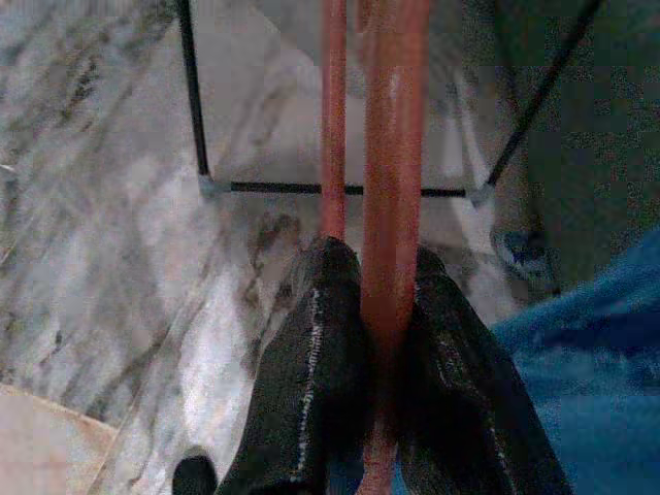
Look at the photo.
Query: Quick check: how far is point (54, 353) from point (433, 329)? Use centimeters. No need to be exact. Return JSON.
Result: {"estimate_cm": 79}
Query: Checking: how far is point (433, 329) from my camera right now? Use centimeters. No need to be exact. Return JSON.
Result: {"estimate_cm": 6}
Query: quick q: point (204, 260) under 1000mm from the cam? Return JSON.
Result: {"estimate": true}
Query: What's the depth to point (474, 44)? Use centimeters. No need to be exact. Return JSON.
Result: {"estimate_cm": 101}
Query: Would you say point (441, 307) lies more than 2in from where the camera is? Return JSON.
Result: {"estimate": true}
